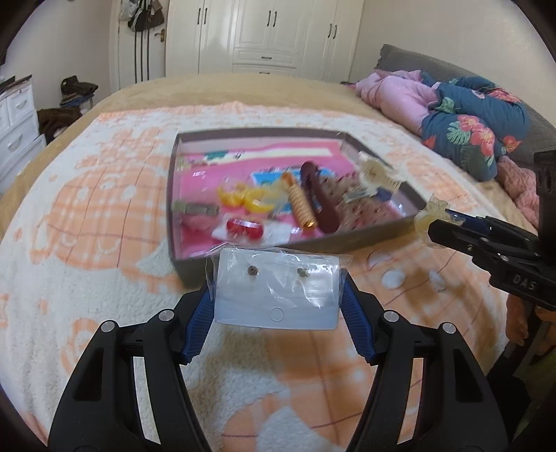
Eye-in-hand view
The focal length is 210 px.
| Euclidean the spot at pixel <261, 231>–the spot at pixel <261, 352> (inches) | 4.0 |
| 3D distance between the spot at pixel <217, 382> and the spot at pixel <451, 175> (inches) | 25.7 |
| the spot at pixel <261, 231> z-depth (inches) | 7.4 |
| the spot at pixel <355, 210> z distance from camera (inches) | 9.0 |
